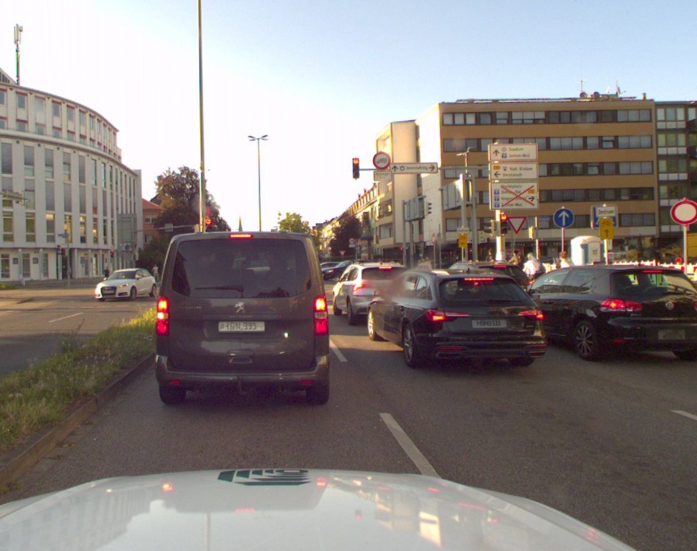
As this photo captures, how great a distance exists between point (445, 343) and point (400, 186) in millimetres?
61914

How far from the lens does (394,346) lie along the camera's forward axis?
10.2 meters

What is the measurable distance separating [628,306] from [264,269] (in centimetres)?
582

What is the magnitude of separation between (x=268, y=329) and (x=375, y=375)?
101 inches

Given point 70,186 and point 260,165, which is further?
point 70,186

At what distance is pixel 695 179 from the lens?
6710cm

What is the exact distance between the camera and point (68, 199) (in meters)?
59.2

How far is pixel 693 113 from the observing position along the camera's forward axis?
6716 cm

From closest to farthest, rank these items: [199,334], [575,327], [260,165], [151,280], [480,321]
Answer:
[199,334] → [480,321] → [575,327] → [151,280] → [260,165]

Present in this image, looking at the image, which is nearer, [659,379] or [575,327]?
[659,379]

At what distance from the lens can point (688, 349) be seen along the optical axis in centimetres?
954

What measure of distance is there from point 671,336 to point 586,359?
1.14 metres

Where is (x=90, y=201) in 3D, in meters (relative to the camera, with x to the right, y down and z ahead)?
(-31.72, -8.86, 62.78)

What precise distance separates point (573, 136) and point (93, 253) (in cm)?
5743

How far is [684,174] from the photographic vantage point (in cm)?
6695

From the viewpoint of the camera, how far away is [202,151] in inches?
812

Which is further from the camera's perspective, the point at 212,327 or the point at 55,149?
the point at 55,149

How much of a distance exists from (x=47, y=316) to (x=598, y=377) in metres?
15.8

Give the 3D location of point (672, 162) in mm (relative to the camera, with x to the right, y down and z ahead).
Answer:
(34048, -12291, 66694)

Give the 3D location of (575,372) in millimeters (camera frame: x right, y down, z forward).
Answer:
(2969, 1286, 8211)

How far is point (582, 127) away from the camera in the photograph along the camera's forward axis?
64394 millimetres

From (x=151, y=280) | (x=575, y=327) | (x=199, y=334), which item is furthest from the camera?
(x=151, y=280)

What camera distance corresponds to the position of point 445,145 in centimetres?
6147
